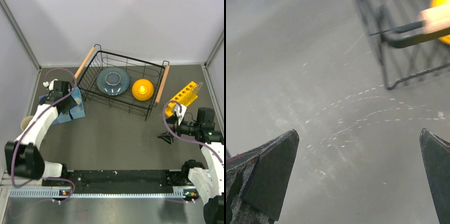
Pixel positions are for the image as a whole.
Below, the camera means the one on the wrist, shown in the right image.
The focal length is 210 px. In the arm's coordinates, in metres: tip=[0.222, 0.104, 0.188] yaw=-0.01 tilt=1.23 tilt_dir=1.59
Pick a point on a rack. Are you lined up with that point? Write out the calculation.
Rack: pixel (423, 58)
Spot straight below the gripper: (368, 162)
Gap right in the picture ≈ 0.098 m
Gap up in the picture ≈ 0.177 m
Picture right, in the arm's axes = (cos(yaw), sin(yaw)) = (cos(-0.01), sin(-0.01)) = (1.000, -0.010)
Picture up, in the arm's axes = (-sin(yaw), cos(yaw)) = (0.010, 1.000)
Move = gap right × picture right + gap up × picture up = 0.098 × (1.000, -0.010) + 0.177 × (0.010, 1.000) = (0.100, 0.176) m
Goal = tip + move = (0.222, 0.104) + (0.100, 0.176) = (0.322, 0.280) m
Length of the move = √(0.100² + 0.176²) = 0.202 m
Lined up (within 0.02 m)? 0.202 ≥ 0.02, so no
